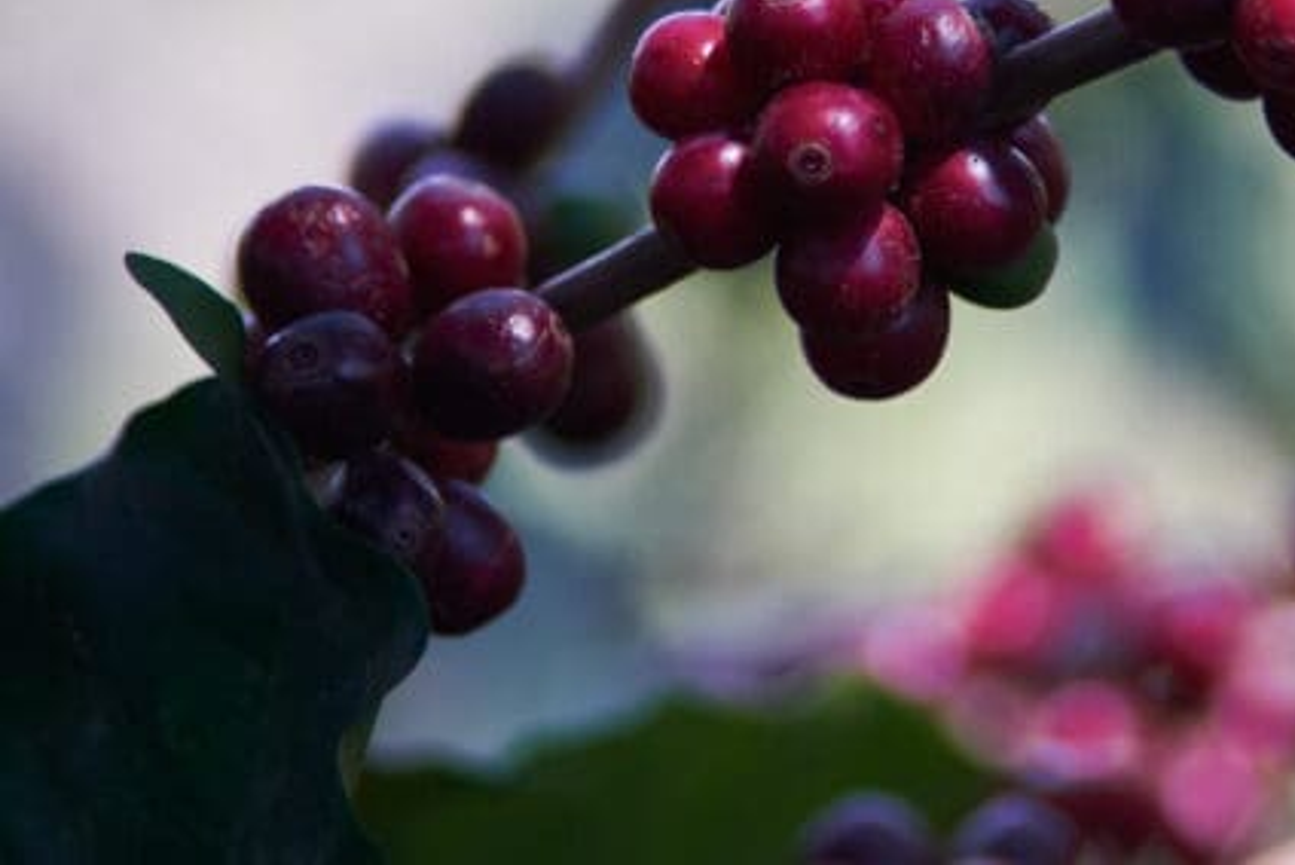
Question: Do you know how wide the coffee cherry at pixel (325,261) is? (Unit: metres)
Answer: Around 0.016 metres, I'd say.

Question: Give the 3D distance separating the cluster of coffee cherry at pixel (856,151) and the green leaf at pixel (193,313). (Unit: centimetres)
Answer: Approximately 5.9 centimetres.

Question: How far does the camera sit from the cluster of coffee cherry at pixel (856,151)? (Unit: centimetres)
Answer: 42.7 centimetres or so.

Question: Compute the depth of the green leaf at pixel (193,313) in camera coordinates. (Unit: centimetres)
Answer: Depth: 42.9 centimetres.

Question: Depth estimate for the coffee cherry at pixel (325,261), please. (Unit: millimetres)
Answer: Somewhere near 448 millimetres.

